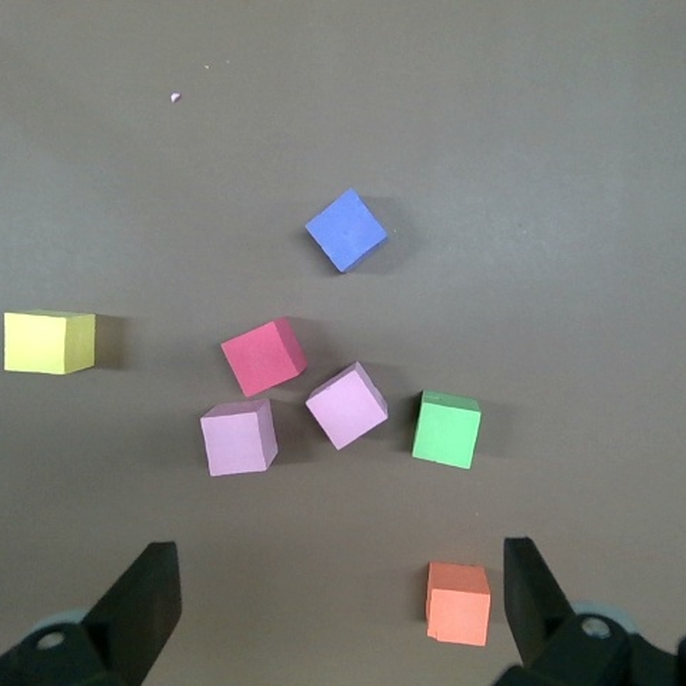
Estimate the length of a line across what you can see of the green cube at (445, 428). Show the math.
True size ≈ 6.3 cm
Edges: (416, 423), (477, 435)
Size in pixels = √((477 - 416)² + (435 - 423)²) = 62 px
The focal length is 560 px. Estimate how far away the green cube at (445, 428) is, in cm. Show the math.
Depth = focal length × true size / size in pixels = 560 × 6.3 / 62 = 56.9 cm
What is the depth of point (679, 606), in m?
0.631
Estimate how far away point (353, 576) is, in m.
0.641
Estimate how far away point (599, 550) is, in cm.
62.6
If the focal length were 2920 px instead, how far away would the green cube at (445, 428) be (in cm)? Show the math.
Depth = focal length × true size / size in pixels = 2920 × 6.3 / 62 = 296.7 cm
